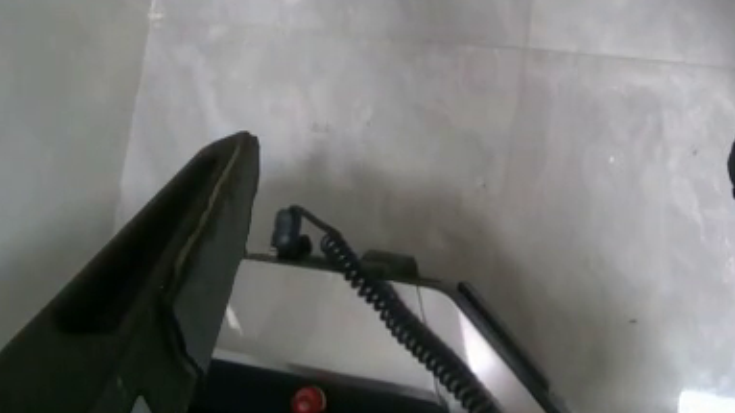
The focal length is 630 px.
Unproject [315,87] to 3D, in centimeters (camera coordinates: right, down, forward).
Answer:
(-6.5, -15.7, 83.9)

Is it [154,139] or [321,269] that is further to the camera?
[154,139]

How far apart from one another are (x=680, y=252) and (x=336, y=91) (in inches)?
18.29

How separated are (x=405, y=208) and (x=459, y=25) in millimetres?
238

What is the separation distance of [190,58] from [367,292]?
0.527m

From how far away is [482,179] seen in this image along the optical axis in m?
0.755

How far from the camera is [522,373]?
0.580 metres

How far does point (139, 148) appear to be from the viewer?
939mm

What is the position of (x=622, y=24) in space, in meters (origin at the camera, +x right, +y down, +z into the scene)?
(0.299, -0.213, 0.696)

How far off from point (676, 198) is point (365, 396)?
1.325 ft

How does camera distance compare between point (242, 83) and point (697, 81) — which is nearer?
point (697, 81)

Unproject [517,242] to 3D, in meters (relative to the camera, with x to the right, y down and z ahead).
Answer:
(0.179, 0.044, 0.739)

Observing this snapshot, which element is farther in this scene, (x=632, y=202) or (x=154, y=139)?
(x=154, y=139)

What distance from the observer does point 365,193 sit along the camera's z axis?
2.659ft

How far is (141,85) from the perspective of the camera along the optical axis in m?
0.941

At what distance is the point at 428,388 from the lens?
1.767ft

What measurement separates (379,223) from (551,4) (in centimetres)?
34.3

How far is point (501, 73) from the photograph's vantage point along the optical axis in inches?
29.46

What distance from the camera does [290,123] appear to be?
85.1cm

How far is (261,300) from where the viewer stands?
0.577 metres

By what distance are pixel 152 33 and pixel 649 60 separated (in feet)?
2.234
